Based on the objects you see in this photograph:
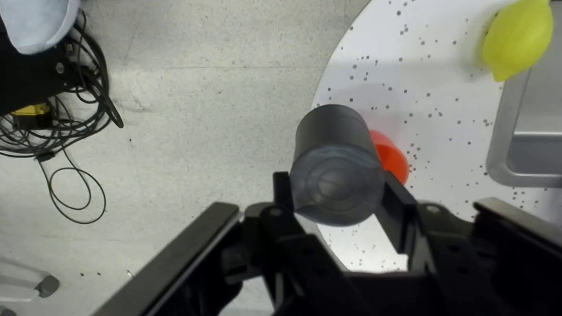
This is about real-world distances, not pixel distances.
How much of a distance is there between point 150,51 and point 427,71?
0.79 m

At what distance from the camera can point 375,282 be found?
0.307 feet

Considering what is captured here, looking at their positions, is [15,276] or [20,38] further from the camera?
[15,276]

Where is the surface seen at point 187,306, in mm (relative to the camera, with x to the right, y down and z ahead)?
(-24, 38, 92)

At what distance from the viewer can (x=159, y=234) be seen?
1.20 m

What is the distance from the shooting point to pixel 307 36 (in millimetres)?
836

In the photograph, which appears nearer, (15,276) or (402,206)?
(402,206)

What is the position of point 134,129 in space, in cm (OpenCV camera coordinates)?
(-42.6, -8.2, 102.4)

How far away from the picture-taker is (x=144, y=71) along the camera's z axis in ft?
3.08

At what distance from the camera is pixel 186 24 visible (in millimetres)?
864

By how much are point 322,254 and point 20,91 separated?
2.898ft

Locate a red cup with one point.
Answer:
(391,158)

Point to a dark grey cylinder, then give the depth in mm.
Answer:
(337, 165), 150 mm

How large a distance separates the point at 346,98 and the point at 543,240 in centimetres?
22.7

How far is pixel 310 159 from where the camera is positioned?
0.15 metres

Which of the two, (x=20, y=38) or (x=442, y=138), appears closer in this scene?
(x=442, y=138)

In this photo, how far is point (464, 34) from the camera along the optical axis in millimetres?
278

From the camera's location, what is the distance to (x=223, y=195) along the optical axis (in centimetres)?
108.1

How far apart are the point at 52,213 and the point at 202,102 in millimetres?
735
